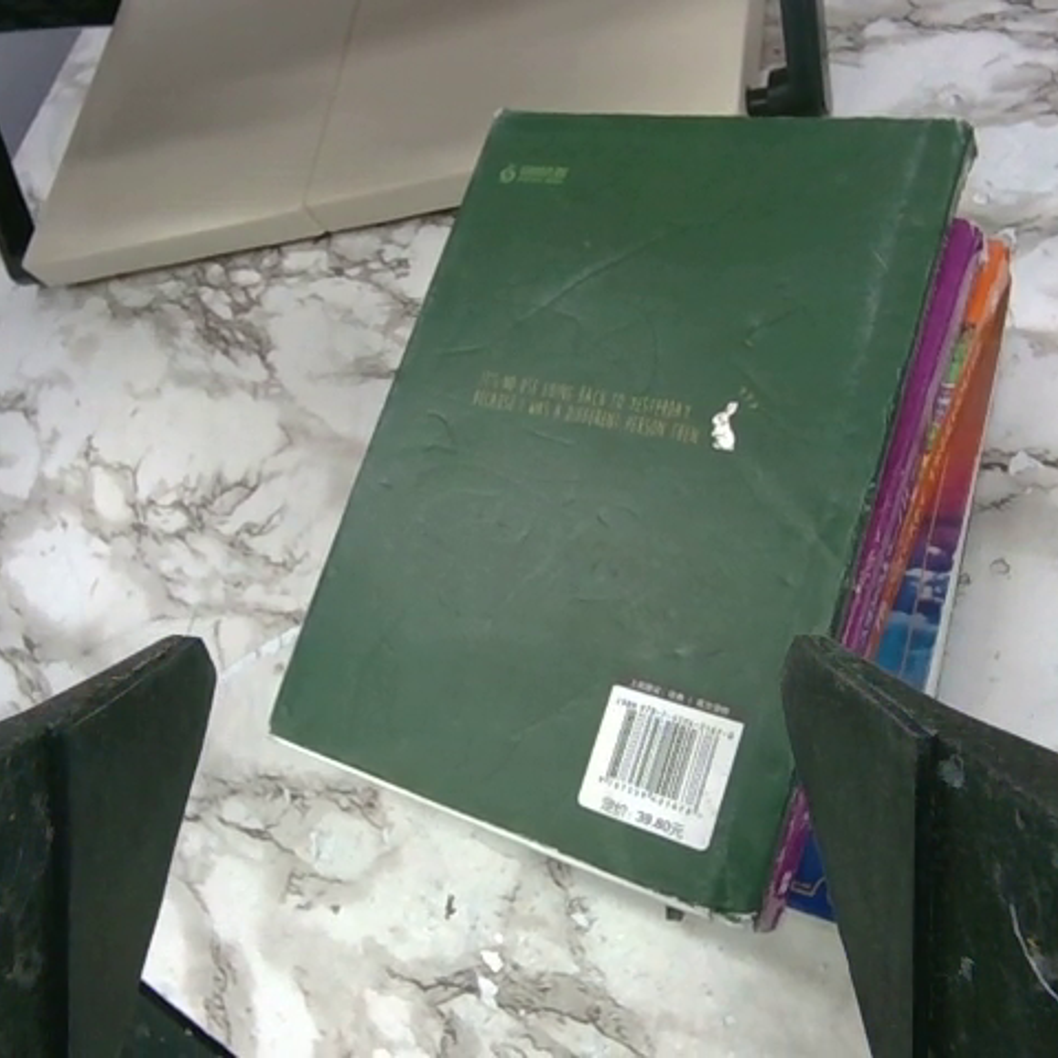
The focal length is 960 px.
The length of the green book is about 21.4 centimeters.
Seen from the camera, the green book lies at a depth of 26.0 centimeters.
